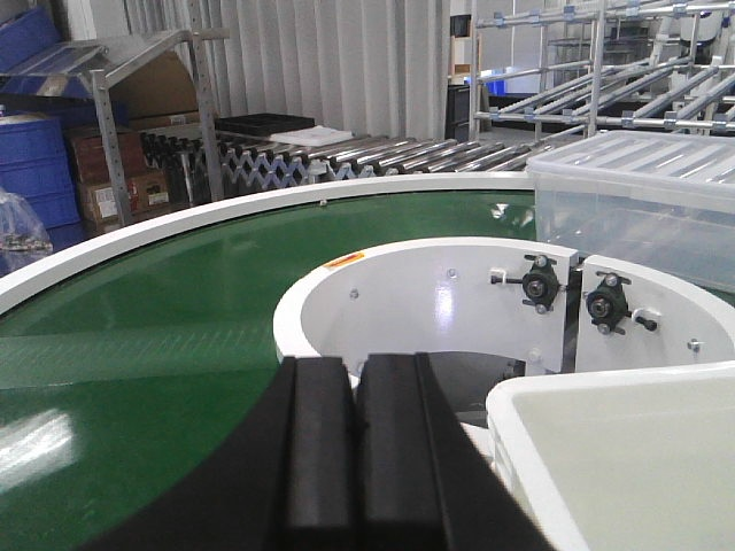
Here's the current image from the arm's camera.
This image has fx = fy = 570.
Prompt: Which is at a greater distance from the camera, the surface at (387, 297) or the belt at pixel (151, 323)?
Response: surface at (387, 297)

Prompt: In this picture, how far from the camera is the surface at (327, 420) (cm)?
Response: 10.0

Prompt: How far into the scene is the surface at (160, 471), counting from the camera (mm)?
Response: 586

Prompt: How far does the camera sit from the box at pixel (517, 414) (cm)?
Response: 29.1

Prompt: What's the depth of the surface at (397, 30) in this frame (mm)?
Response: 2518

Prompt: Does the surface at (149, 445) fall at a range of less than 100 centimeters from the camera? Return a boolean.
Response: true

